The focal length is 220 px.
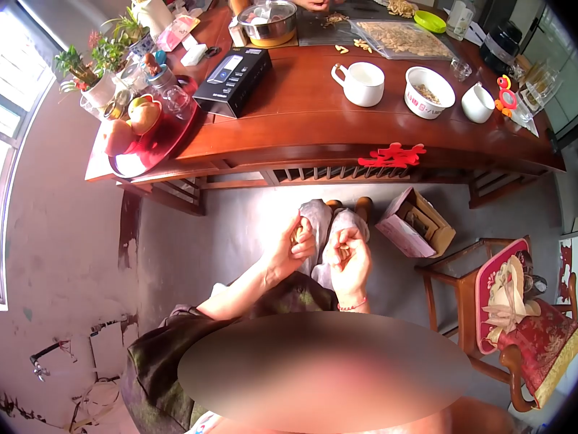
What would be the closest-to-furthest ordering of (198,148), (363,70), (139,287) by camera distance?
(363,70)
(198,148)
(139,287)

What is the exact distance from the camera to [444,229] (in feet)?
2.562

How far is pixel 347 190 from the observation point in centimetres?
108.4

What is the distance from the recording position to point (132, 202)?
115.4 cm

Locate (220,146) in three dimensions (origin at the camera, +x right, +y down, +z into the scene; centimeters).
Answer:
(-14.3, -14.7, 43.2)

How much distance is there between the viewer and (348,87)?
0.388m

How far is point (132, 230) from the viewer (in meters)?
1.151

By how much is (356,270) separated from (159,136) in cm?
55.8

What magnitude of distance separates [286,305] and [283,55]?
1.875ft

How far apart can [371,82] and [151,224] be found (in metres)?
1.359

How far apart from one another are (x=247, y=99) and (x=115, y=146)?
1.032 feet

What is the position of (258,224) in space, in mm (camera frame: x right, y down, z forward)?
(-155, 36, 1122)

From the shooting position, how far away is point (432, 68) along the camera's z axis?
40.1 centimetres

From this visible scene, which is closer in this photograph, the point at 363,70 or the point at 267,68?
the point at 363,70

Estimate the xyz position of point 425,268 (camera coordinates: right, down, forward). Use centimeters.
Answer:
(68.8, 26.0, 94.4)

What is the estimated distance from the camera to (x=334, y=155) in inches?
25.88

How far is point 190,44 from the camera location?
1.710ft

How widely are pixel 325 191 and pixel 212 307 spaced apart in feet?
2.789

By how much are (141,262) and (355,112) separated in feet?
4.555

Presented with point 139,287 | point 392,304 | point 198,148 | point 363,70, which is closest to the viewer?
point 363,70

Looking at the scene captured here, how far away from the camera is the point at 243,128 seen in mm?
436

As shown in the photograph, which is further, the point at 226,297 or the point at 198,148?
the point at 198,148
